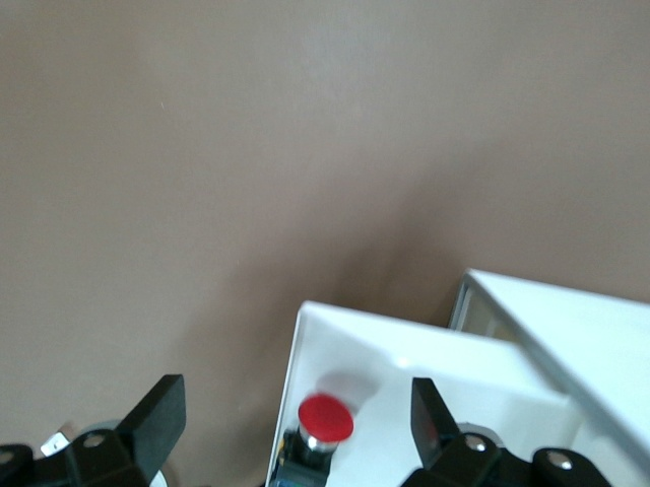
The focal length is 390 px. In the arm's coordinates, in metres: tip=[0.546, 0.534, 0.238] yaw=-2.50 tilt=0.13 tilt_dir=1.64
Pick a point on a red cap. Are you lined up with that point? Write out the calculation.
Red cap: pixel (326, 418)
Going straight down, the gripper lands at: (331, 249)
Error right in the image ≈ 0.005 m
Error up in the image ≈ -0.074 m
Image right, in the arm's axes = (cos(yaw), sin(yaw)) = (cos(-2.50), sin(-2.50)) = (-0.801, -0.598)
Image up, in the arm's axes = (-sin(yaw), cos(yaw)) = (0.598, -0.801)
Move = error right * image right + error up * image up = 0.005 * (-0.801, -0.598) + (-0.074) * (0.598, -0.801) = (-0.048, 0.056) m
Target = tip + move = (0.546, 0.534) + (-0.048, 0.056) = (0.498, 0.590) m
Distance to move = sqrt((-0.048)^2 + 0.056^2) = 0.074 m
Lined up (within 0.02 m)? 0.074 >= 0.02, so no
